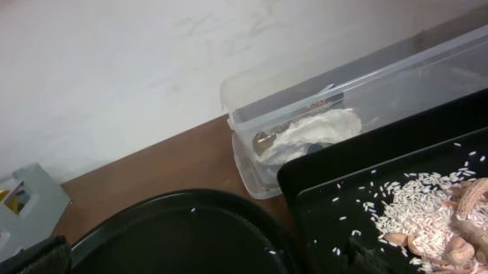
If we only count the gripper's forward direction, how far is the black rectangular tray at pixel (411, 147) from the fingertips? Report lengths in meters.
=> About 0.214 metres.
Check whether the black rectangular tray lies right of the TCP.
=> Yes.
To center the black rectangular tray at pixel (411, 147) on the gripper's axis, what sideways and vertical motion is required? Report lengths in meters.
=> Right by 0.227 metres and down by 0.060 metres.
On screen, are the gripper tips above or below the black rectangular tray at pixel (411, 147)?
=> Below.
